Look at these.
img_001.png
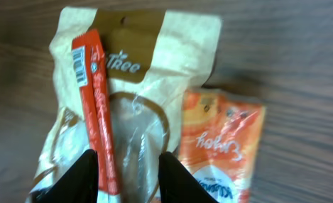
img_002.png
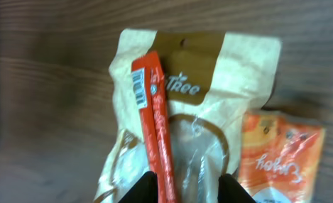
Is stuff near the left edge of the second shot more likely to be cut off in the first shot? yes
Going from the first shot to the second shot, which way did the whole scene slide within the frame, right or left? right
